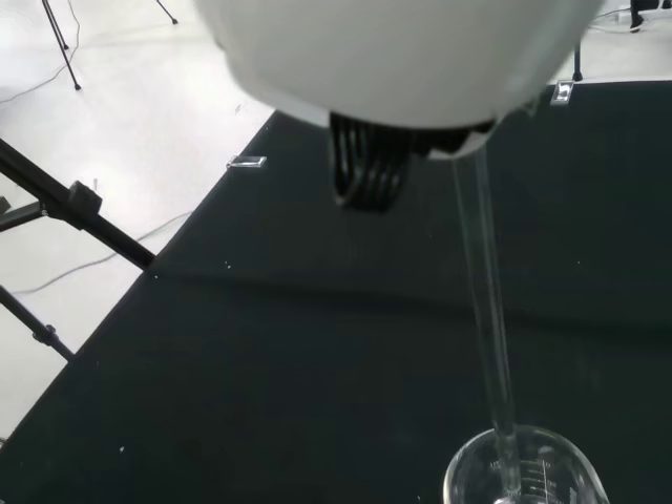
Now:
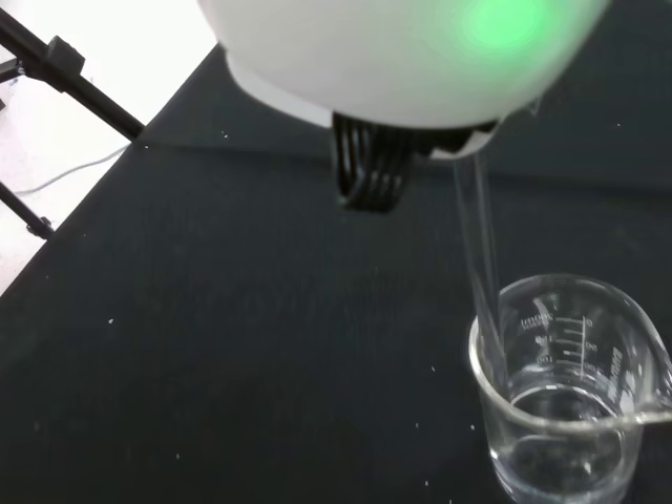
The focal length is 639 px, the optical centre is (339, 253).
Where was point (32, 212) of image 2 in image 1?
[37, 320]
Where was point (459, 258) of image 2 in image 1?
[440, 388]
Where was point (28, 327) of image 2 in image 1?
[47, 455]
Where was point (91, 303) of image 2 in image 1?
[105, 432]
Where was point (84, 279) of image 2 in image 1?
[99, 408]
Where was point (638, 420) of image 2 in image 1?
out of view
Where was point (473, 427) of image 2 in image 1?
out of view
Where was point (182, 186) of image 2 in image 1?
[189, 315]
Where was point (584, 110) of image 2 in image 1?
[547, 247]
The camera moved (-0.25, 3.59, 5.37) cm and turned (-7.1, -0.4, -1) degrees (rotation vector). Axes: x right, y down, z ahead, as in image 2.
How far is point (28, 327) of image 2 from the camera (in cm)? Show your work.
Match in image 1: (47, 455)
Lens distortion: small
With the camera's turn undone = (47, 455) rotated by (7.1, 0.4, 1) degrees = (58, 365)
Parallax in y = 365 - 327 = 38 px
Pixels from centre = 365 - 253 = 112 px
Depth = (focal length * move down - pixels from centre * move ahead) / parallax = (639 * 3.59 - 112 * 5.37) / 38 = (2294.01 - 601.44) / 38 = 1692.57 / 38 = 44.5 cm
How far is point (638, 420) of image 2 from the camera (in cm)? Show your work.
Match in image 1: out of view, so can't triangulate
Estimated depth ≈ 21.7 cm
